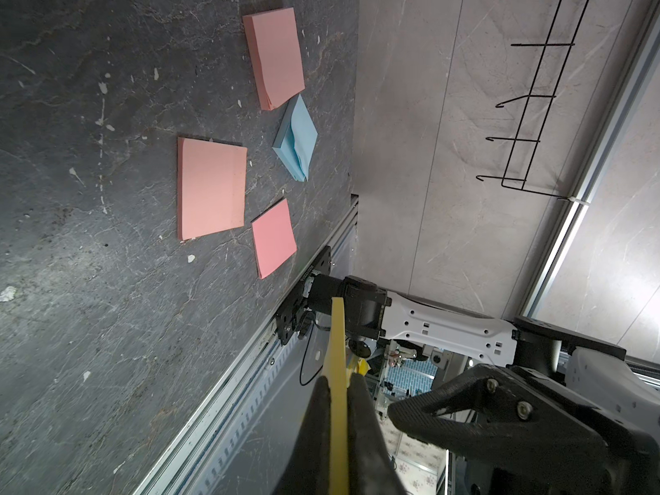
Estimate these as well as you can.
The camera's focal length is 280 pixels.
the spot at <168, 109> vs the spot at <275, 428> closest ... spot at <168, 109>
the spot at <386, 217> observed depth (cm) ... 73.3
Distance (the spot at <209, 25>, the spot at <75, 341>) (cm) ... 22.6
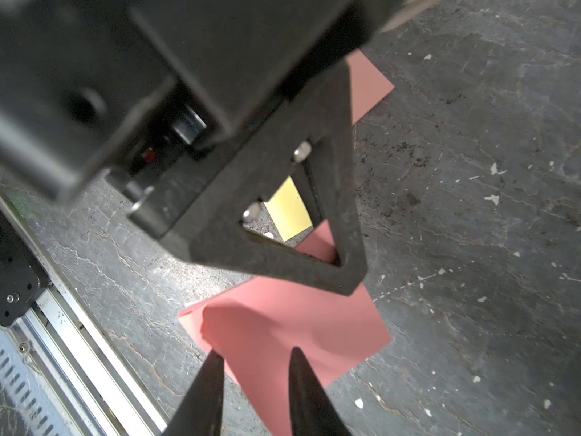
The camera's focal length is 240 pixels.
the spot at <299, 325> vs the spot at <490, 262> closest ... spot at <299, 325>
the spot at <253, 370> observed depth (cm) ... 9.9
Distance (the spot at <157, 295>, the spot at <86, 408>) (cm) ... 13.6
